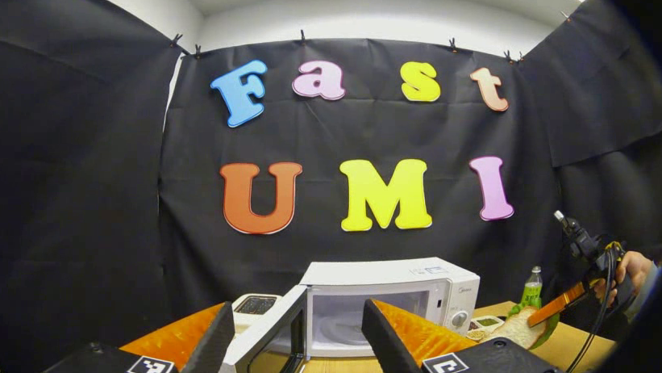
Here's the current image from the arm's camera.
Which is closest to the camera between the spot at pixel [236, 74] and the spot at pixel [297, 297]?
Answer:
The spot at pixel [297, 297] sits closer.
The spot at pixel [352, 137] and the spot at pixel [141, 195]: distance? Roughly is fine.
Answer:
Around 33 in.
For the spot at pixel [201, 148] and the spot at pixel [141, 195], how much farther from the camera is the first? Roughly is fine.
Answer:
6 in more distance.
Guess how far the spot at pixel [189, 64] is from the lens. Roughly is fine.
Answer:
Approximately 39 in.
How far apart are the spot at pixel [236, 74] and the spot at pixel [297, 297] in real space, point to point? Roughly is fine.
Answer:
~41 in
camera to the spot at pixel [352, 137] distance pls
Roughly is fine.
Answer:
Approximately 38 in.
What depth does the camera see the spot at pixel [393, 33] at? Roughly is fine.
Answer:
It's about 45 in away.
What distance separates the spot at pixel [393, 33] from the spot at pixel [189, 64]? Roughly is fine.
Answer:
I'd say 42 in.
